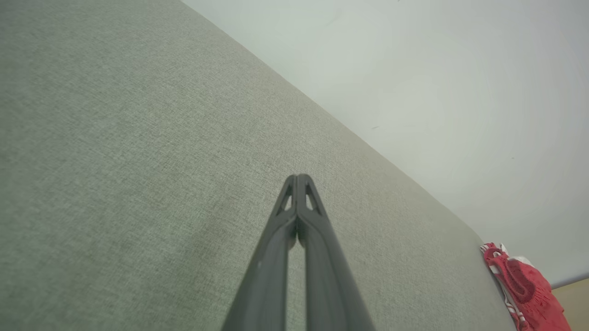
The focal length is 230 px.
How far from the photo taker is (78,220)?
0.393 ft

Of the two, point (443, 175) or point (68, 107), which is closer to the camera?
point (68, 107)

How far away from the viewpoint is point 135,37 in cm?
22.8

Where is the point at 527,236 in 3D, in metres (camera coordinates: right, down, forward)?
(0.906, 0.239, 0.820)

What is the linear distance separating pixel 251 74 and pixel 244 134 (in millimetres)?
152

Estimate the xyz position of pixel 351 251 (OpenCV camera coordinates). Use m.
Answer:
(0.058, 0.077, 0.225)

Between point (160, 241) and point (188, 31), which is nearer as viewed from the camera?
point (160, 241)

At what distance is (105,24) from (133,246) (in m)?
0.236

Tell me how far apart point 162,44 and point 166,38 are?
0.069ft

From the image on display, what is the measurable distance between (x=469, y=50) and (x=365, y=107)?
0.262 meters

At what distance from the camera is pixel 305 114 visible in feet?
1.163

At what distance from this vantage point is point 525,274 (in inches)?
16.05

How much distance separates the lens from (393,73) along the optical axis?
552 mm

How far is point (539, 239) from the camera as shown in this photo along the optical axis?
0.817 meters

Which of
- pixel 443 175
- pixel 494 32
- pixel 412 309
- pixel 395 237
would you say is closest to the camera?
pixel 412 309

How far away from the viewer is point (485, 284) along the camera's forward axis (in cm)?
38.9

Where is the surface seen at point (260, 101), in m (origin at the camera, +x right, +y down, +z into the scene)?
(-0.044, -0.097, 0.291)

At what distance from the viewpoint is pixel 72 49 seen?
17.4 cm

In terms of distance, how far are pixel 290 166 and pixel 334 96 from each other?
0.433m

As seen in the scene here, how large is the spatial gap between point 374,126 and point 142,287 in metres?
0.640

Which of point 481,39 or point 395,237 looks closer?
point 395,237

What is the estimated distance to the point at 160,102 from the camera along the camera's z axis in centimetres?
19.3

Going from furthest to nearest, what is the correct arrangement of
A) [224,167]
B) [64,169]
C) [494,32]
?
[494,32], [224,167], [64,169]
